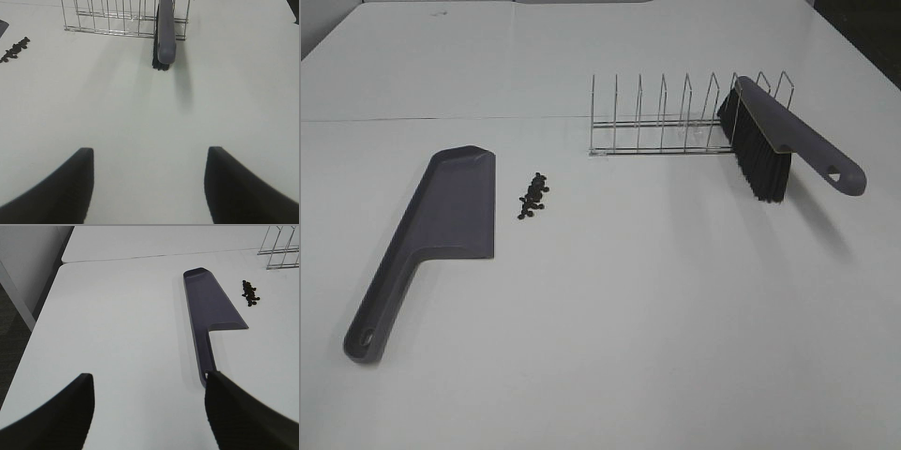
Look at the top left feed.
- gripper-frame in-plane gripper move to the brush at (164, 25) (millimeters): right by 33 / up by 24
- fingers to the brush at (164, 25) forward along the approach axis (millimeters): 347
